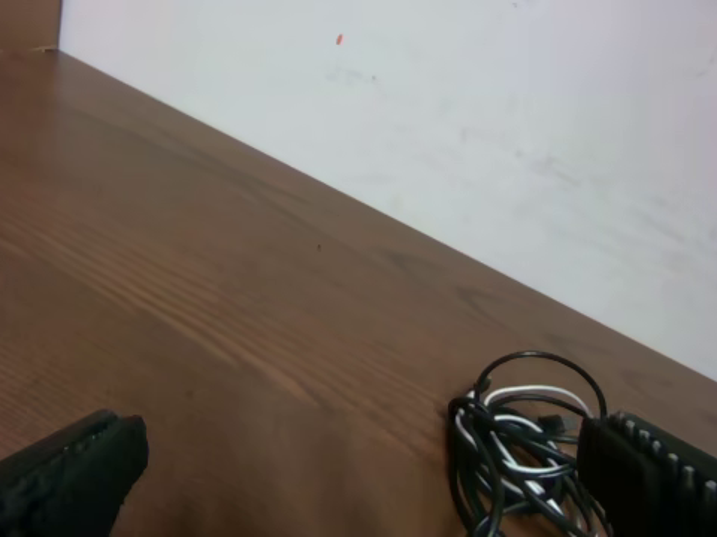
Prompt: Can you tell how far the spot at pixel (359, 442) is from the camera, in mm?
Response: 306 mm

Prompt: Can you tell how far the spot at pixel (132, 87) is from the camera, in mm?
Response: 603 mm

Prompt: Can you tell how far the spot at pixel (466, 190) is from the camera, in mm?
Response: 560 mm

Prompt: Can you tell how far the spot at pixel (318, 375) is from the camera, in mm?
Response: 338 mm

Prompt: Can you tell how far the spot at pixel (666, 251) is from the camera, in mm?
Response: 536 mm

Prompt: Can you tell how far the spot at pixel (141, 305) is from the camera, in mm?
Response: 326 mm

